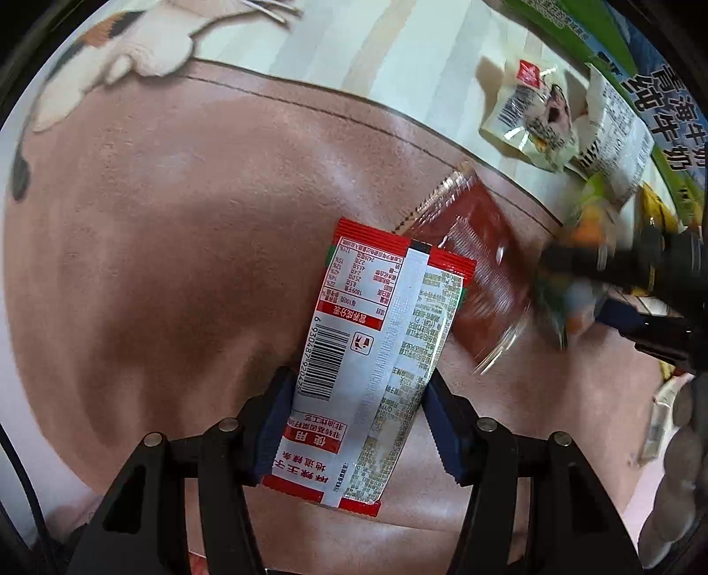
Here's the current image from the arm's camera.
Prompt: Estimate the camera's range to the surface at (529, 368). Measure in mm.
Response: The distance between the lens and the surface at (529, 368) is 122 millimetres.

Prompt: Determine whether the surface at (294, 448) is positioned farther from the camera than the surface at (410, 531).
Response: no

Prompt: Can you see whether the surface at (267, 405) or the surface at (314, 204) is farther from the camera?
Response: Looking at the surface at (267, 405) and the surface at (314, 204), the one further back is the surface at (314, 204).

